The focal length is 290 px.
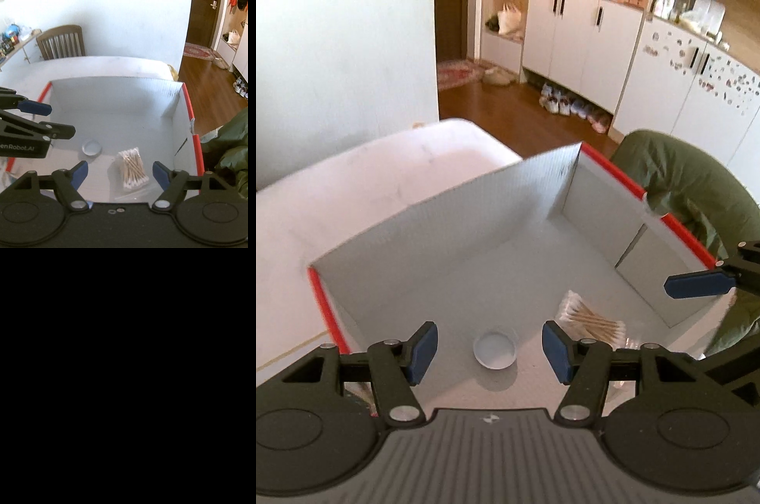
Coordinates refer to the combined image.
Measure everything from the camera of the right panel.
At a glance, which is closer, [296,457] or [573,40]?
[296,457]

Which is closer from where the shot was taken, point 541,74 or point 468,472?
point 468,472

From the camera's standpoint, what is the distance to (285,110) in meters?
0.695

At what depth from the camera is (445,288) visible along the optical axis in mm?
271

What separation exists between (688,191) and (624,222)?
29.6cm

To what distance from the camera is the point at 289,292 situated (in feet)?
0.822

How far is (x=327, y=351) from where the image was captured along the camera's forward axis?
0.080 metres

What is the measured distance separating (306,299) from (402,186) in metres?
0.187

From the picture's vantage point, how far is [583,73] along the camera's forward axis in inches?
65.84

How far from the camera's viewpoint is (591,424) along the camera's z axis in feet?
0.181

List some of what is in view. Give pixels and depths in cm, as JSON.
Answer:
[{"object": "box", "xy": [455, 217], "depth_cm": 23.3}, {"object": "round white lid", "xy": [495, 348], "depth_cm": 24.1}]

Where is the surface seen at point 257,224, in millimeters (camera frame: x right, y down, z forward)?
(-349, -41, 293)

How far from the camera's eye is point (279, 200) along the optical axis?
1.050 feet

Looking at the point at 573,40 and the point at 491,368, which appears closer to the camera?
the point at 491,368

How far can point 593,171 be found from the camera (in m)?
0.267

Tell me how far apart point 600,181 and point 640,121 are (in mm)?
1653

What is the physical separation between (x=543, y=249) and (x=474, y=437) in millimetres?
268

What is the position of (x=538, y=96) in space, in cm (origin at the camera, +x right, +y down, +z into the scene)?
(25.9, -125.5, 210.1)
